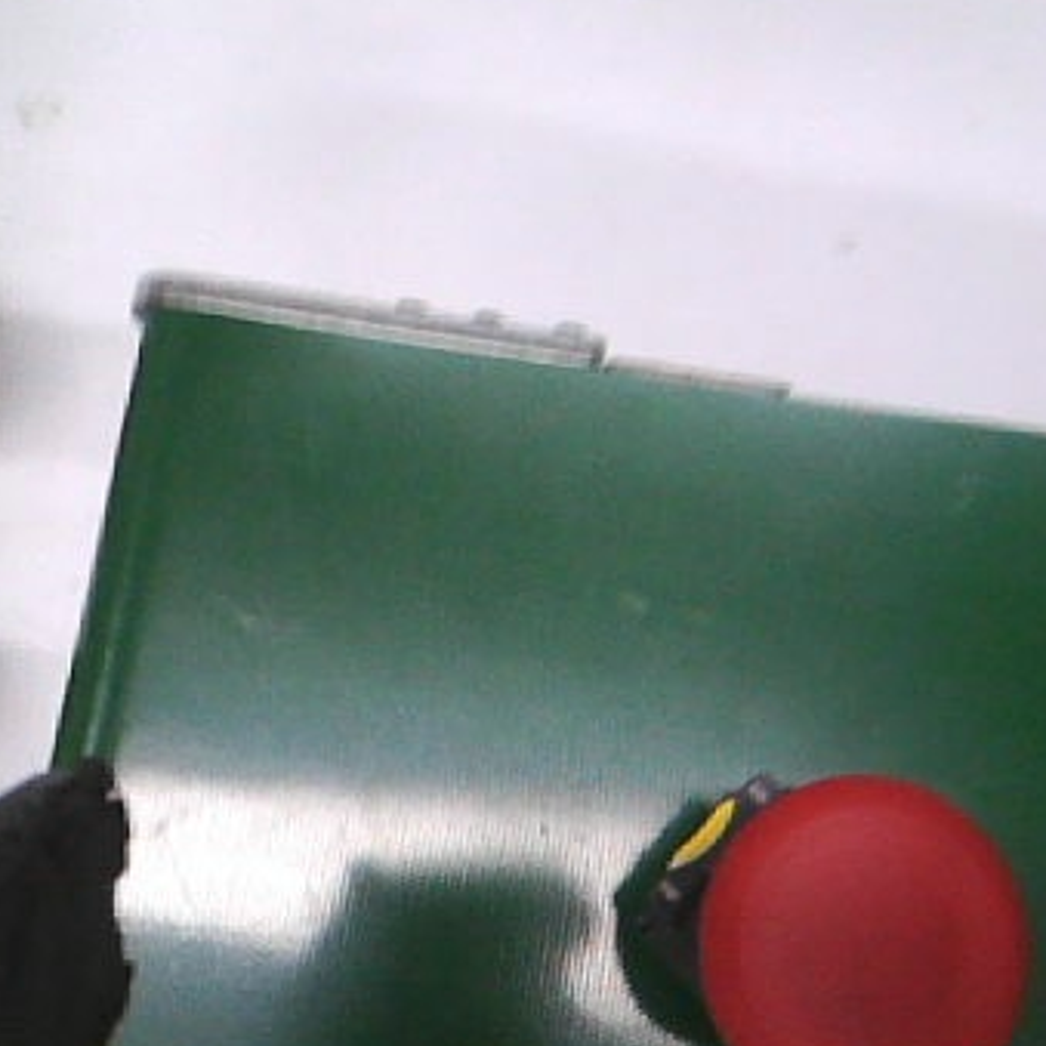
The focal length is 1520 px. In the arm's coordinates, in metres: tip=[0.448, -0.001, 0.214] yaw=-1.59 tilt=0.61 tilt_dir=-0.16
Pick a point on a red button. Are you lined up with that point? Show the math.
Red button: at (862, 911)
Going straight down, the gripper lands at: (562, 939)
Gap right in the image ≈ 0.032 m
Gap up in the image ≈ 0.005 m
Image right, in the arm's axes = (cos(yaw), sin(yaw)) = (cos(-1.59), sin(-1.59)) = (-0.019, -1.000)
Image up, in the arm's axes = (-sin(yaw), cos(yaw)) = (1.000, -0.019)
Move = gap right × image right + gap up × image up = 0.032 × (-0.019, -1.000) + 0.005 × (1.000, -0.019) = (0.004, -0.032) m
New position = tip + move = (0.448, -0.001) + (0.004, -0.032) = (0.452, -0.033) m
Length of the move = √(0.004² + (-0.032)²) = 0.032 m
Lined up (within 0.02 m)? 0.032 ≥ 0.02, so no
